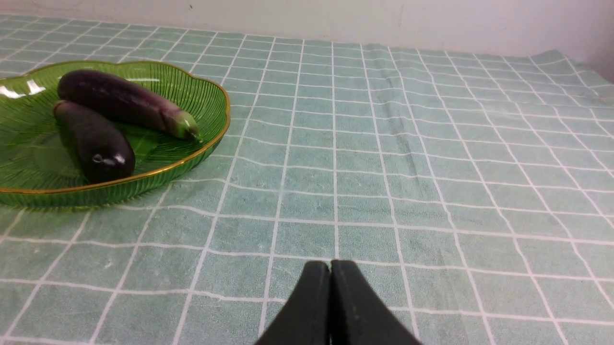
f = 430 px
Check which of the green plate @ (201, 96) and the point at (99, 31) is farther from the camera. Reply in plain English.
That would be the point at (99, 31).
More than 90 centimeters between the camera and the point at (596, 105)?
No
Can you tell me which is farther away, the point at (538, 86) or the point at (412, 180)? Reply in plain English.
Looks like the point at (538, 86).
